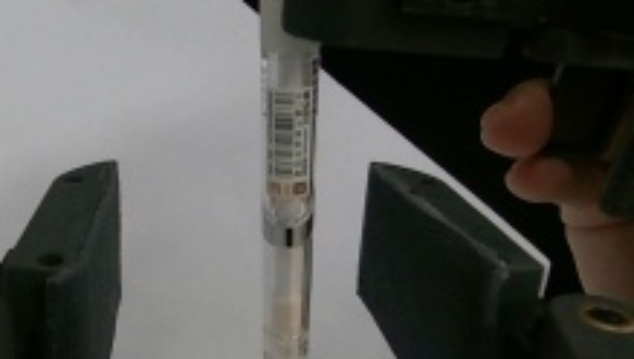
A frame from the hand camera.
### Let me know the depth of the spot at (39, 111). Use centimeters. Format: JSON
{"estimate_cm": 28.5}

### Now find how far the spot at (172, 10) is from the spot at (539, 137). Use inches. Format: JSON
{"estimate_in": 12.9}

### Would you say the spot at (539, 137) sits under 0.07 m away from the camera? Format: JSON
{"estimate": false}

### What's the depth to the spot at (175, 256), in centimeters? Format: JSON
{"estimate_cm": 27.8}

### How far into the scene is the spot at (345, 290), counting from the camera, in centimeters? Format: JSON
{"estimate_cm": 33.4}

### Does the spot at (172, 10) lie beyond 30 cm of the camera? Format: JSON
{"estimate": true}

